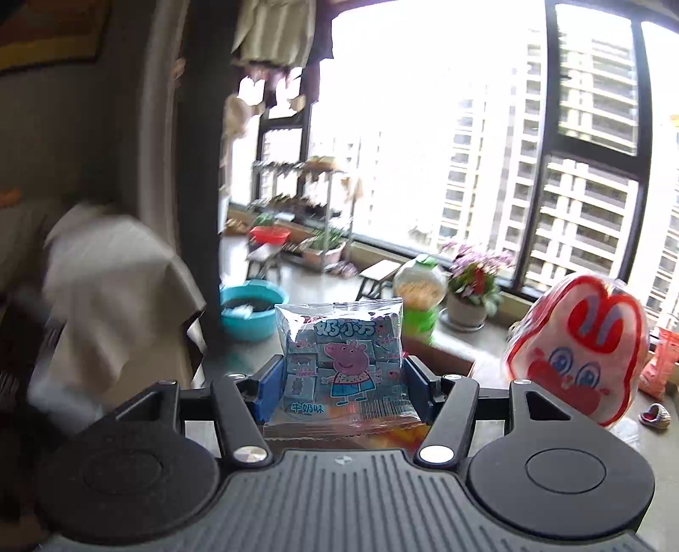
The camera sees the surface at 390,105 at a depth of 2.12 m.
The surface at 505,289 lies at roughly 1.86 m from the camera.
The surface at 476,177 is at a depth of 1.91 m.
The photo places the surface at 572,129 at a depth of 1.34 m.
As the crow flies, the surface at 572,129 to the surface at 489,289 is 1.14 m.
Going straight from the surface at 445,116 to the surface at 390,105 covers 0.46 m.
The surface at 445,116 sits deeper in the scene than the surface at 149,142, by 1.24 m.
